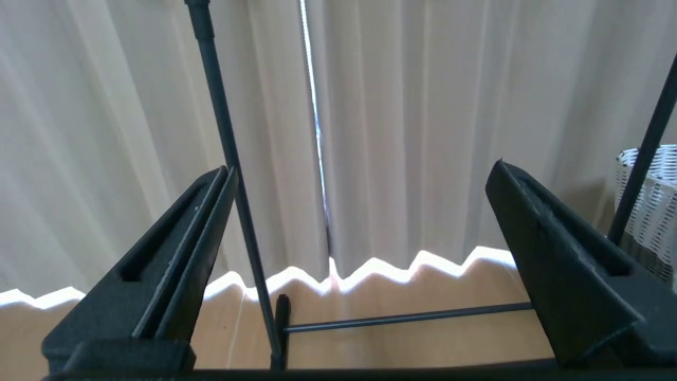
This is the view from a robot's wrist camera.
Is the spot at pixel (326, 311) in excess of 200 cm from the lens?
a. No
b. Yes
a
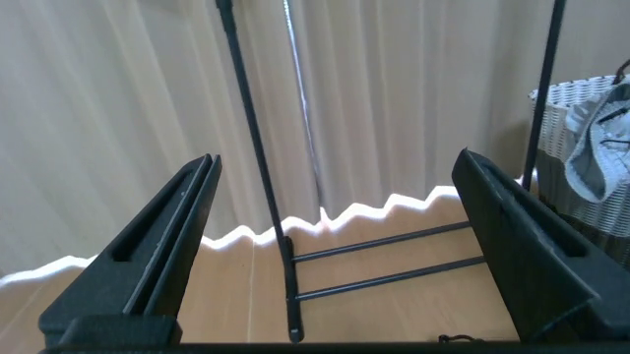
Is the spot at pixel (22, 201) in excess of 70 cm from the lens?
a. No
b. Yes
b
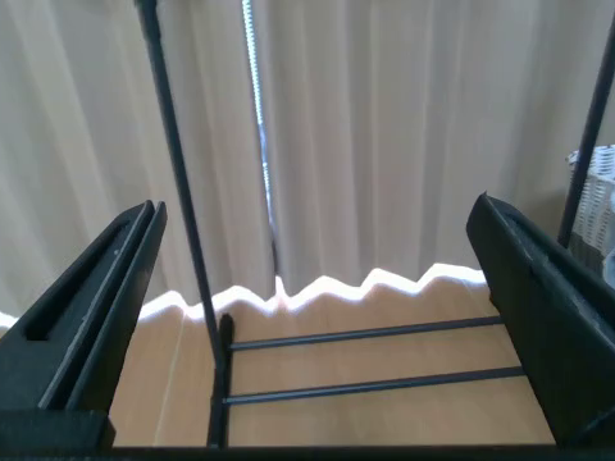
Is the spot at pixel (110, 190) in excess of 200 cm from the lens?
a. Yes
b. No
b
